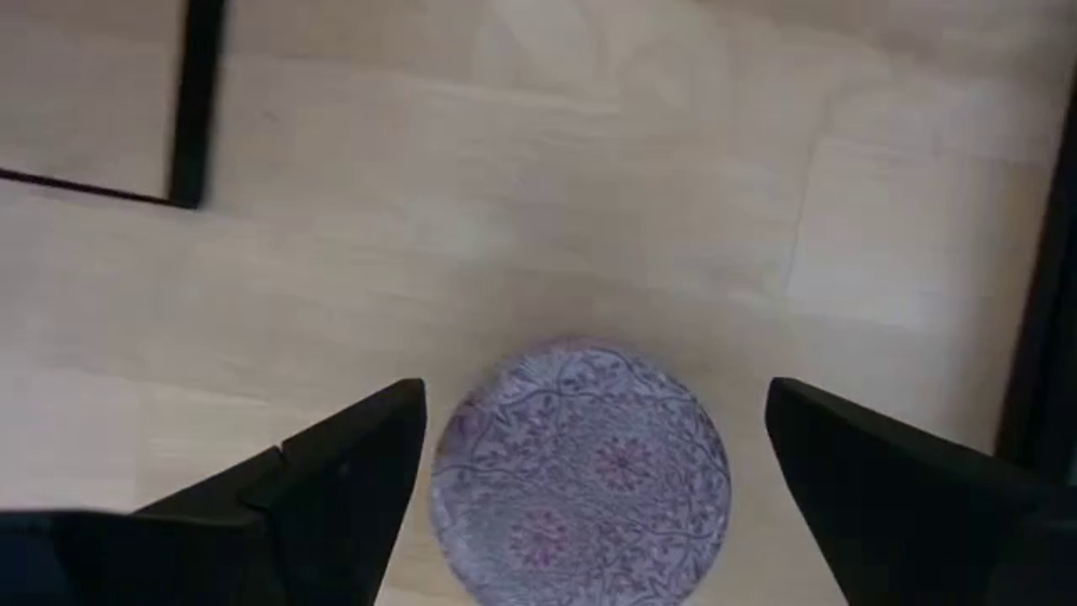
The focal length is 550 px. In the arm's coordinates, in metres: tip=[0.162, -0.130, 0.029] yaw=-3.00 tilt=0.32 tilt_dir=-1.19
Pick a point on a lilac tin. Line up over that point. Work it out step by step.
Lilac tin: pixel (579, 458)
Where the gripper would land: (593, 391)
Error right in the image ≈ -0.002 m
Error up in the image ≈ -0.014 m
Image right, in the arm's axes = (cos(yaw), sin(yaw)) = (cos(-3.00), sin(-3.00)) = (-0.990, -0.141)
Image up, in the arm's axes = (-sin(yaw), cos(yaw)) = (0.141, -0.990)
Move = error right · image right + error up · image up = -0.002 · (-0.990, -0.141) + (-0.014) · (0.141, -0.990) = (0.000, 0.014) m
New position = tip + move = (0.162, -0.130) + (0.000, 0.014) = (0.162, -0.116) m
Length of the move = √(0.000² + 0.014²) = 0.014 m
Lined up already (within 0.02 m)? 0.014 < 0.02, so yes
